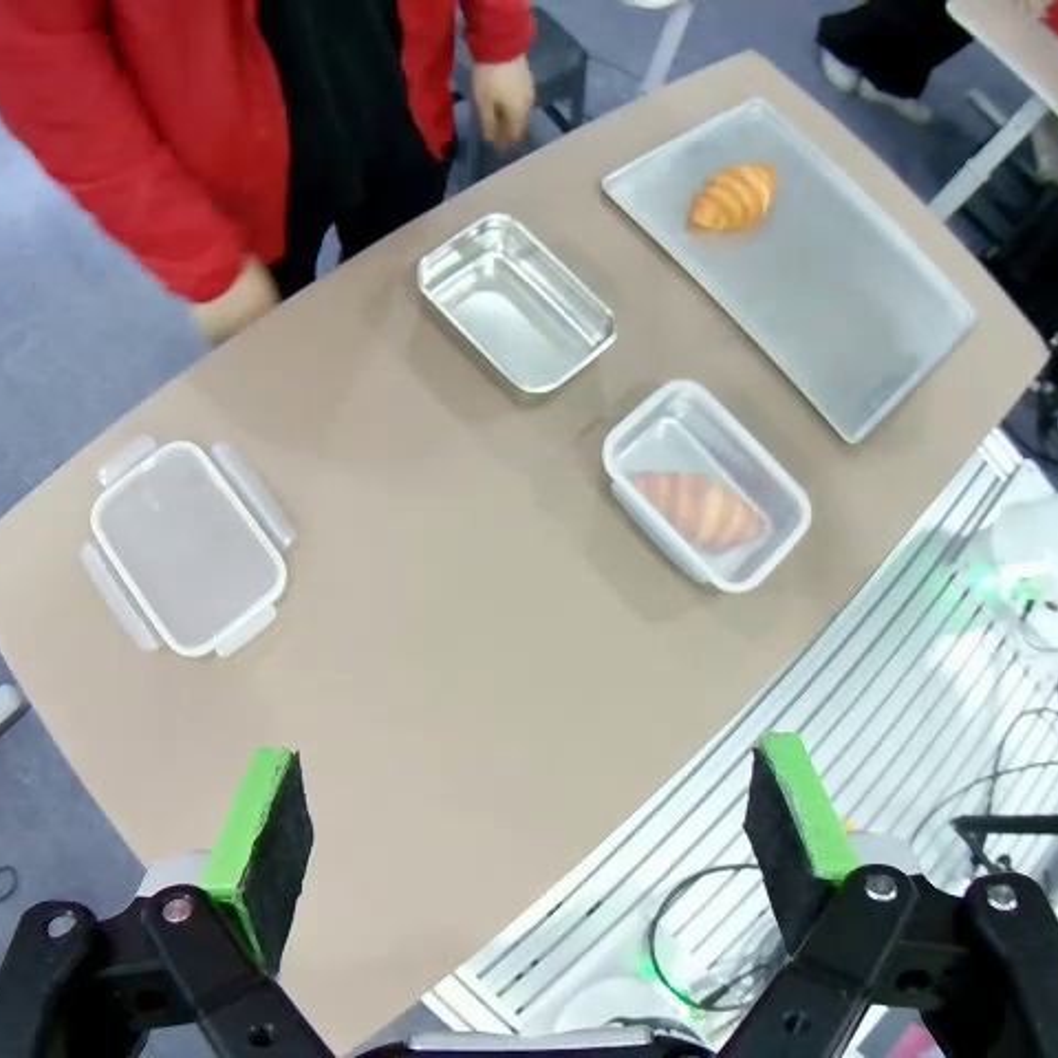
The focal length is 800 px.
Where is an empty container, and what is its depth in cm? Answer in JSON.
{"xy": [519, 303], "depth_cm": 79.6}
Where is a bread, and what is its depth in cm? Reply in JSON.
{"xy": [730, 197], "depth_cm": 83.0}
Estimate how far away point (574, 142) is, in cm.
86.8
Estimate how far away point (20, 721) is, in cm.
141.2
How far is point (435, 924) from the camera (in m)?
0.637
